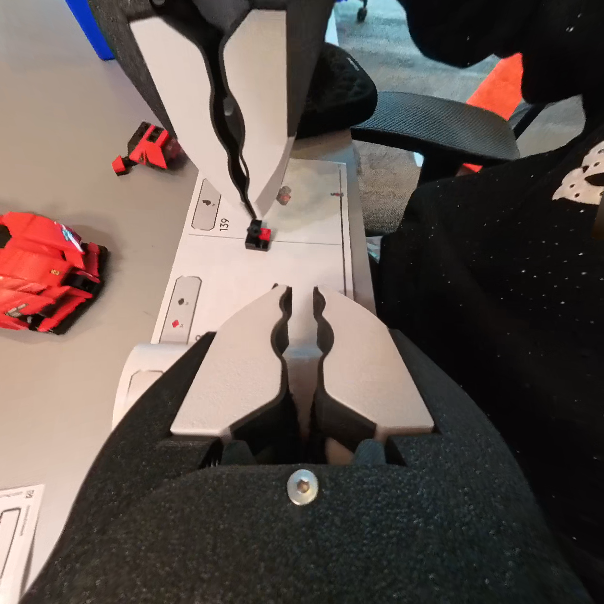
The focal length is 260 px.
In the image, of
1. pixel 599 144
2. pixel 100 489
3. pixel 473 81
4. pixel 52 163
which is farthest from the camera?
pixel 473 81

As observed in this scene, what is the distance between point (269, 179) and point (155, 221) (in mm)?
109

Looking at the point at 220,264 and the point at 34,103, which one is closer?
the point at 220,264

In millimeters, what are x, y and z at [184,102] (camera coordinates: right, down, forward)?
(-54, -92, 122)

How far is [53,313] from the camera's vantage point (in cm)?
15.6

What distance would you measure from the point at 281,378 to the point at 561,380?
0.488 feet

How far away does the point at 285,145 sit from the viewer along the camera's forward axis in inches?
5.11

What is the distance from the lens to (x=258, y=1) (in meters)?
0.096

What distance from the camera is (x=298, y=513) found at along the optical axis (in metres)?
0.046

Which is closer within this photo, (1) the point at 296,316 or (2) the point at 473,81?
(1) the point at 296,316

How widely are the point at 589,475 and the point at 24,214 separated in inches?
13.04

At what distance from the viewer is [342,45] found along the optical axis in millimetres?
1699

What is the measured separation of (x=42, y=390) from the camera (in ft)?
0.480

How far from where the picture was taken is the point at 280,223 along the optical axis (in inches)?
8.12

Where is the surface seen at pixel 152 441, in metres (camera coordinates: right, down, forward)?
(-0.035, 0.033, 0.061)

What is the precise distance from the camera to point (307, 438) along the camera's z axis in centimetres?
14.3

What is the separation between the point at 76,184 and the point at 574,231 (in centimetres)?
34.1

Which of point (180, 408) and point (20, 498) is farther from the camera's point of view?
point (20, 498)

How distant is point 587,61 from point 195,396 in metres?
0.328

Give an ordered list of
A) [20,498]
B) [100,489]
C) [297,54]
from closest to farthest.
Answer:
[100,489]
[297,54]
[20,498]

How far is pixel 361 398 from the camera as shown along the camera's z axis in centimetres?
7.0

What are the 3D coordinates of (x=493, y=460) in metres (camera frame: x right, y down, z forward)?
(0.042, 0.035, 0.056)

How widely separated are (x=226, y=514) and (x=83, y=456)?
14.0 centimetres
